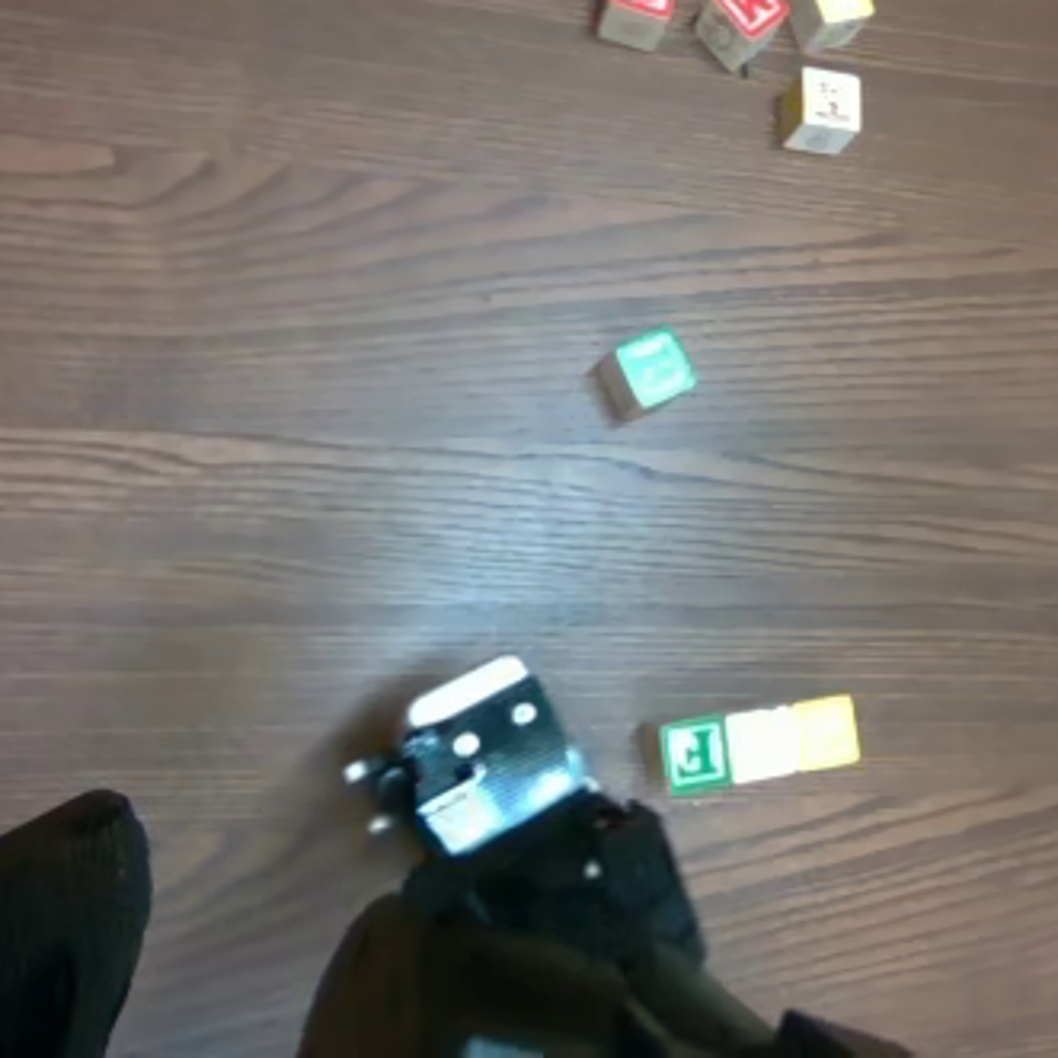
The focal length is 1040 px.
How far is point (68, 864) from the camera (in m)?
0.08
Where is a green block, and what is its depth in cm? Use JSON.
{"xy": [695, 739], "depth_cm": 44.4}
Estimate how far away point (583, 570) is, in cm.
47.1
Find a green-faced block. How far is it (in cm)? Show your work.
Location: (647, 372)
Edge pixels: (608, 390), (682, 353)
Size in the image = √((682 − 608)² + (390 − 353)²) = 83 px
True size ≈ 3.7 cm
Distance from the camera = focal length × true size / size in the image = 1040 × 3.7 / 83 = 46.4 cm
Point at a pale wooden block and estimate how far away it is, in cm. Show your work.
Location: (823, 100)
Edge pixels: (821, 68), (821, 151)
Size in the image = 151 − 68 = 83 px
True size ≈ 3.9 cm
Distance from the camera = focal length × true size / size in the image = 1040 × 3.9 / 83 = 48.9 cm
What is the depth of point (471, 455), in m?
0.46
